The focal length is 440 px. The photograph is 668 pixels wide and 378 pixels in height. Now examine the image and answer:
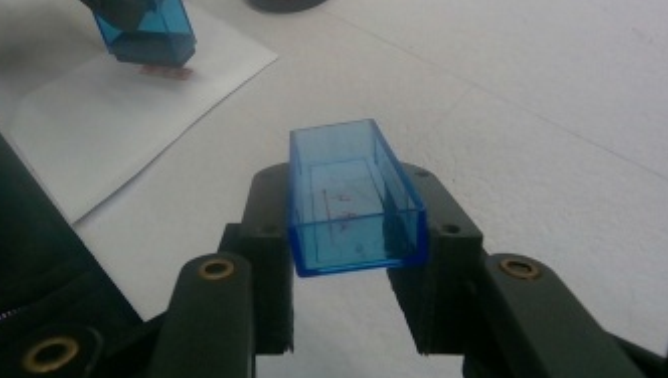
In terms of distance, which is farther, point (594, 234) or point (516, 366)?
point (594, 234)

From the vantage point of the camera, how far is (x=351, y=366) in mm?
170

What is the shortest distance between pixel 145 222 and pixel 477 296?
17.9cm

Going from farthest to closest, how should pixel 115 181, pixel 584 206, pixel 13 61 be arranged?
pixel 13 61 > pixel 115 181 > pixel 584 206

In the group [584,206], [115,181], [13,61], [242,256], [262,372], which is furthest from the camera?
[13,61]

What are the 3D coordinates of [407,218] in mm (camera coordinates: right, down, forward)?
(13, 5, 79)

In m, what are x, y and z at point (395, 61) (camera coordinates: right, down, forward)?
(0.035, -0.074, 0.254)

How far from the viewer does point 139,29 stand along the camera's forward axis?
0.754 ft

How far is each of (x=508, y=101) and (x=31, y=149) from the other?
267mm

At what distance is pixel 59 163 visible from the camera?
0.764 ft

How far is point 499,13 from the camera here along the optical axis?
26.8 centimetres

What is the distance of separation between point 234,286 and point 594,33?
0.266 meters

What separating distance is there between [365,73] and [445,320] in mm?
193

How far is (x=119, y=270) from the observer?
0.649 ft

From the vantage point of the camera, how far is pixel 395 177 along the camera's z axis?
0.091 metres

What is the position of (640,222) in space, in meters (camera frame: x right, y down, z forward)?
(0.127, 0.014, 0.192)

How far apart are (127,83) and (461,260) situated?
0.253 m

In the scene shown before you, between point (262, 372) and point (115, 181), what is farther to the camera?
point (115, 181)

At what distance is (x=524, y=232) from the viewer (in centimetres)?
19.3

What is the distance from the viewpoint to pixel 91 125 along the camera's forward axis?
0.246 m

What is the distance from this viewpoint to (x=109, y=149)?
0.236 metres

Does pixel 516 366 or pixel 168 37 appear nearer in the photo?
pixel 516 366

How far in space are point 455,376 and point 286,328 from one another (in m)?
0.109
